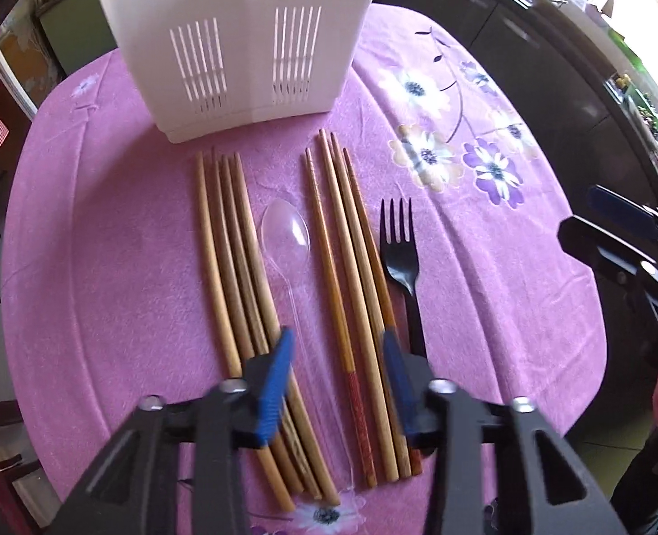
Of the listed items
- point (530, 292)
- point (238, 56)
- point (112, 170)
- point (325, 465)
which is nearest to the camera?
point (238, 56)

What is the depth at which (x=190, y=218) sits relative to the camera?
0.517 feet

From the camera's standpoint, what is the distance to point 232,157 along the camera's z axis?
17.1 centimetres

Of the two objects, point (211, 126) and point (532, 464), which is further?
point (211, 126)

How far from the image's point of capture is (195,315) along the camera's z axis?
0.14 meters

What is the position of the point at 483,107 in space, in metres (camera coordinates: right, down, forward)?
(0.167, -0.175, 0.229)

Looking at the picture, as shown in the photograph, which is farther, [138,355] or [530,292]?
[530,292]

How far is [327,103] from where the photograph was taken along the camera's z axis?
180 mm

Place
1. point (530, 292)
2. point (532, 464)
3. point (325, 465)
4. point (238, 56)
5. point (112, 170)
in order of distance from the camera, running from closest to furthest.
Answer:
point (532, 464)
point (238, 56)
point (325, 465)
point (112, 170)
point (530, 292)

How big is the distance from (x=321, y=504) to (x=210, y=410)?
0.422 feet

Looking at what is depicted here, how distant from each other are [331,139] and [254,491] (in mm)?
241

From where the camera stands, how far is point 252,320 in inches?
5.81

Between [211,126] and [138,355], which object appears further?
[211,126]

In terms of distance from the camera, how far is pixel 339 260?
0.16 m

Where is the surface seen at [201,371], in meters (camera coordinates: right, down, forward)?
(-0.073, 0.059, 0.139)

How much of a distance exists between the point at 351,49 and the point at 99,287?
8.76 inches

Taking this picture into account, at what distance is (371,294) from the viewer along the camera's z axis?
0.521ft

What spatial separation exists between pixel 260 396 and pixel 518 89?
0.87 metres

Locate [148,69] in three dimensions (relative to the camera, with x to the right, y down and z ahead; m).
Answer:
(-0.098, -0.106, 0.096)

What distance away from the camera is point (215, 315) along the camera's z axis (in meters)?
0.14

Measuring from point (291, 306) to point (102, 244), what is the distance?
0.463 ft

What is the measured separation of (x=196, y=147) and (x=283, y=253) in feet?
0.34

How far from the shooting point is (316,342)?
15.2 cm
